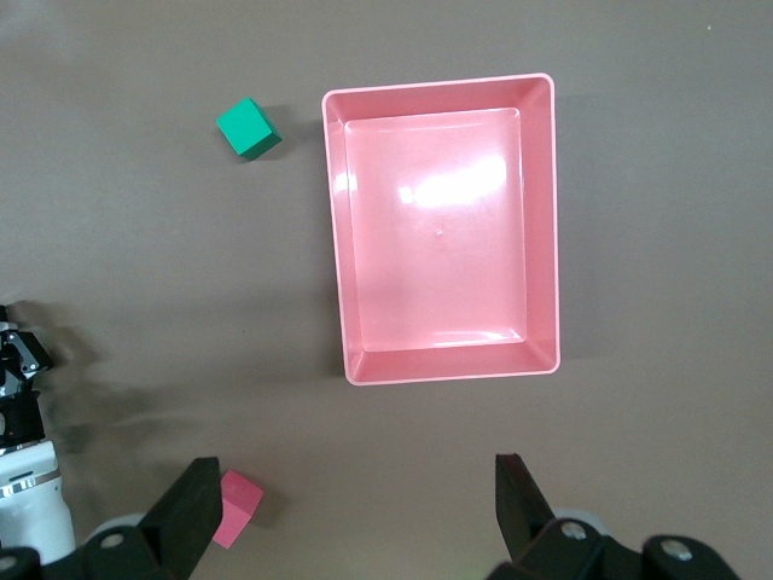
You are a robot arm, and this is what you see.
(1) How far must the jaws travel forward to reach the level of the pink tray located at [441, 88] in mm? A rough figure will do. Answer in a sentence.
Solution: The gripper's remaining advance to be level with the pink tray is 363 mm.
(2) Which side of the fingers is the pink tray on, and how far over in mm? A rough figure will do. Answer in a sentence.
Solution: The off-center distance of the pink tray from the gripper centerline is 70 mm right.
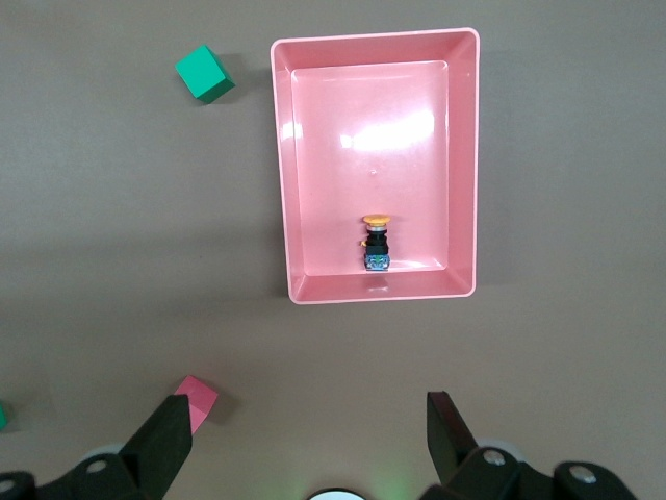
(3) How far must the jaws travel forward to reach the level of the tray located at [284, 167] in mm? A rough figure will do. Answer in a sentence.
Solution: The gripper's remaining advance to be level with the tray is 368 mm.
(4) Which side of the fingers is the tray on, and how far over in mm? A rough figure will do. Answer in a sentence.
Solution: The off-center distance of the tray from the gripper centerline is 50 mm left.
